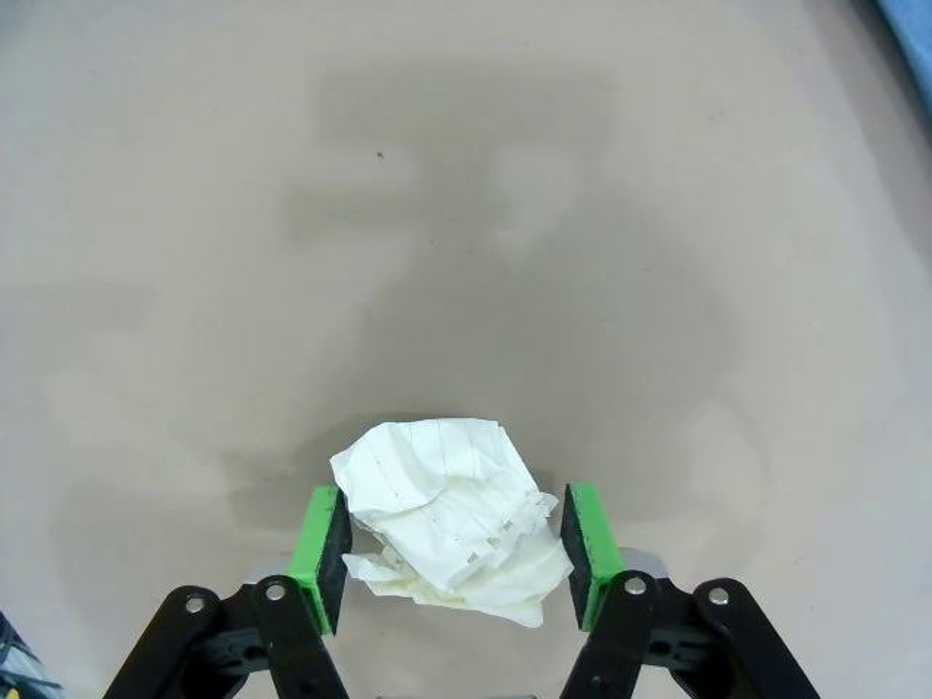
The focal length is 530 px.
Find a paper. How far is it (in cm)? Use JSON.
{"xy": [444, 491], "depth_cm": 12.9}
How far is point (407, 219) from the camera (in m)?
0.13
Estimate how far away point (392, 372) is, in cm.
14.3
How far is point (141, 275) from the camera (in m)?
0.13
